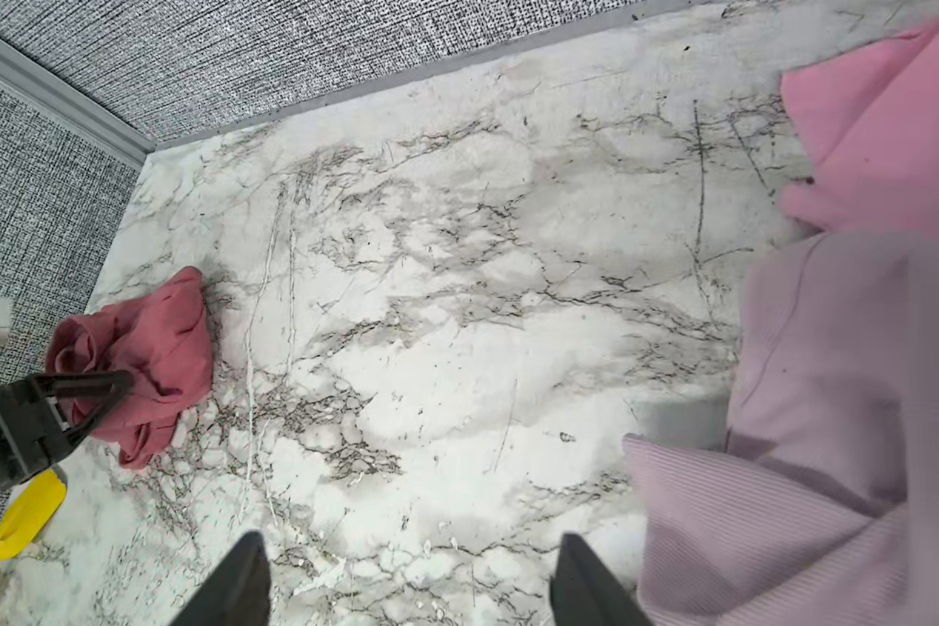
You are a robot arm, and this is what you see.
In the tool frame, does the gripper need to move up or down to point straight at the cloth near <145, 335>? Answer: For pointing at the cloth near <145, 335>, the required vertical shift in gripper coordinates is down.
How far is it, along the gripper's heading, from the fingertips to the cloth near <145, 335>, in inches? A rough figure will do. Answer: Projected onto the approach axis, the distance from the fingertips to the cloth near <145, 335> comes to 13 inches.
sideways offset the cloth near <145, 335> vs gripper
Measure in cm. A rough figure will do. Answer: The TCP must translate sideways to align with the cloth near <145, 335>, by 24 centimeters left.
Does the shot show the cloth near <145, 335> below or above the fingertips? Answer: The cloth near <145, 335> appears above the fingertips in the shot.
